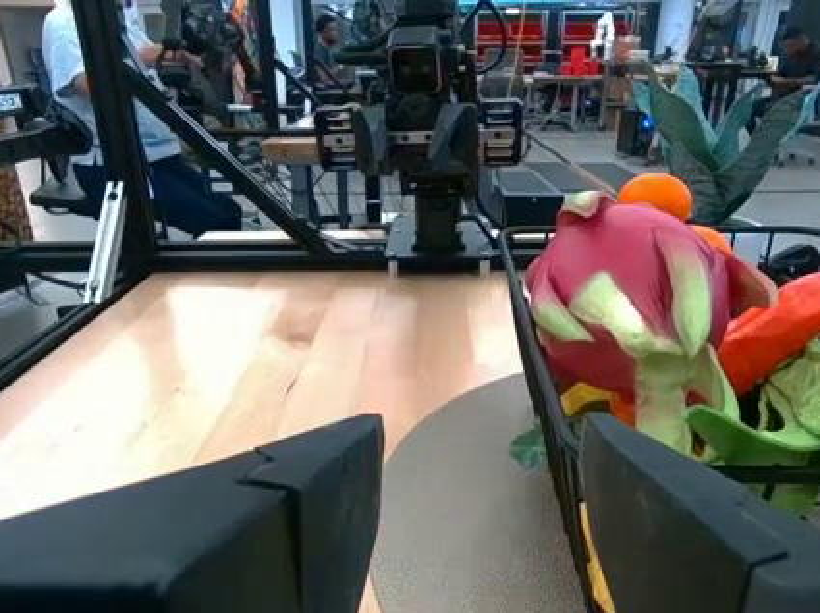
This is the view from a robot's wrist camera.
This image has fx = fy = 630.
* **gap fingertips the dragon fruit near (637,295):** 157mm
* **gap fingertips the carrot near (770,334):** 230mm
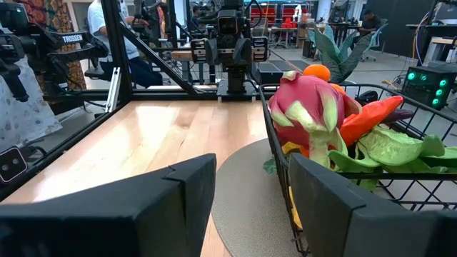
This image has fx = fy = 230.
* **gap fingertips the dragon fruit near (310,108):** 158mm
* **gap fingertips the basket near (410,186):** 337mm
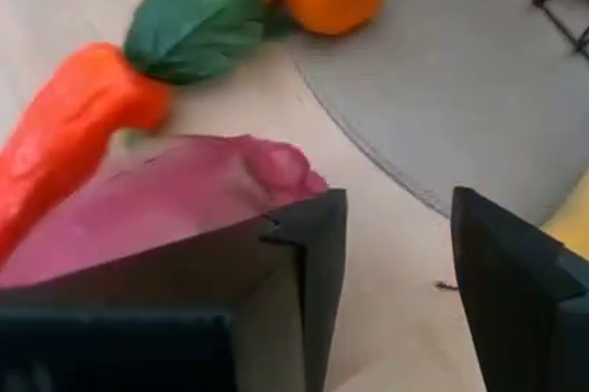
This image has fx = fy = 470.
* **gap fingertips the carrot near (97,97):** 121mm
